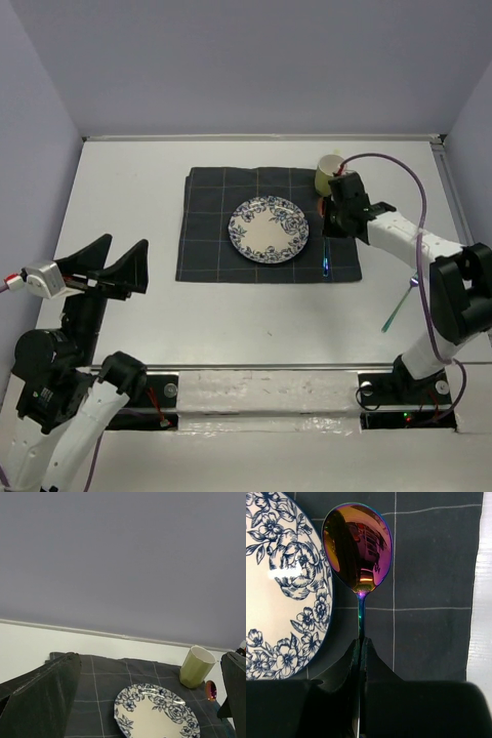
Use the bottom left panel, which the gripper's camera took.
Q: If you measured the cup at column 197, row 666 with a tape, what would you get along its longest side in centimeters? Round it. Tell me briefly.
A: 12 cm end to end.
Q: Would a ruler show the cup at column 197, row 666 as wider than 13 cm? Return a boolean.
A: False
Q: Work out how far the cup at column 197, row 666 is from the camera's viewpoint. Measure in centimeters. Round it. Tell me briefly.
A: Somewhere near 73 cm.
